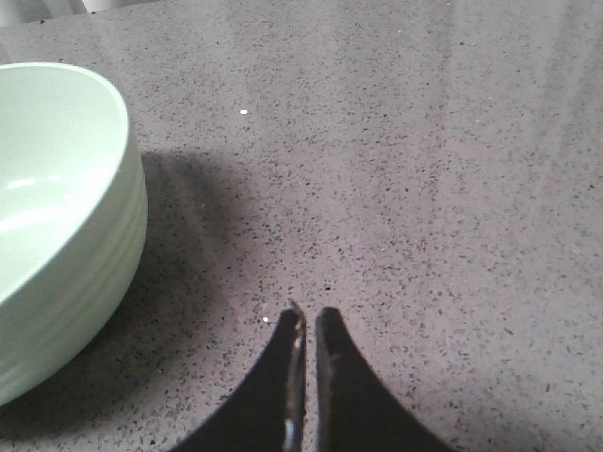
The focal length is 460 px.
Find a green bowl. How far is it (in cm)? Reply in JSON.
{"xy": [73, 193], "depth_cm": 29.3}
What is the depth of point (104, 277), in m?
0.19
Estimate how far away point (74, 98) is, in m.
0.25
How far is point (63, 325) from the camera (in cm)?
17.8
